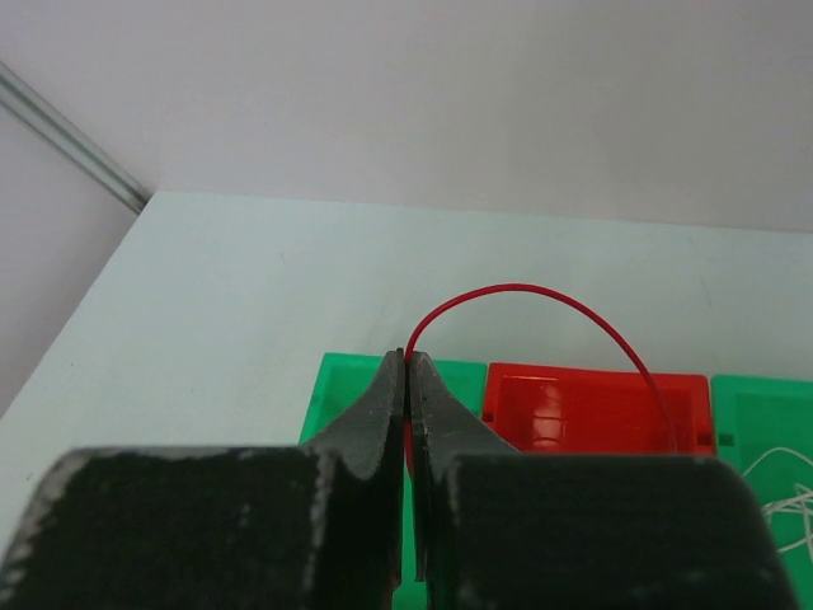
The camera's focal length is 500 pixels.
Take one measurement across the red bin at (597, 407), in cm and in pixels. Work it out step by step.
Real size: about 12.0 cm
Opposite edges: (482, 405), (712, 419)
Size in the image = sqrt((712 - 482)^2 + (419 - 405)^2) = 230 px
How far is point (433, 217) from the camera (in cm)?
49.6
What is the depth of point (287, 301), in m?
0.508
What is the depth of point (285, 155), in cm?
51.1
